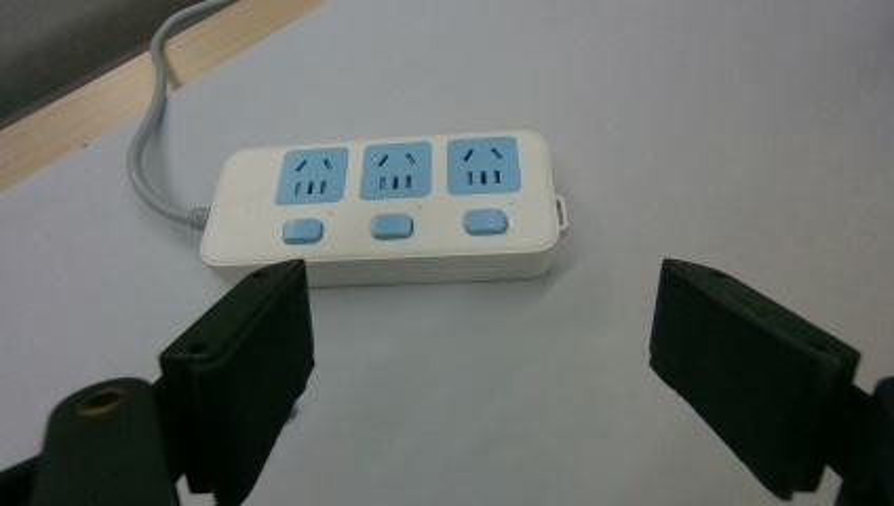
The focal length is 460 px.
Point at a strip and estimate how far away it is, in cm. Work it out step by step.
Pixel: (384, 205)
Edges: (381, 140), (386, 283)
Apparent size = sqrt((386 - 381)^2 + (283 - 140)^2) = 143 px
True size: about 7.3 cm
Distance from the camera = focal length * true size / apparent size = 460 * 7.3 / 143 = 23.5 cm
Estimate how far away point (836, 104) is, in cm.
26.4
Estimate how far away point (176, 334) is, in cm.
22.5
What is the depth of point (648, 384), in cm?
19.6
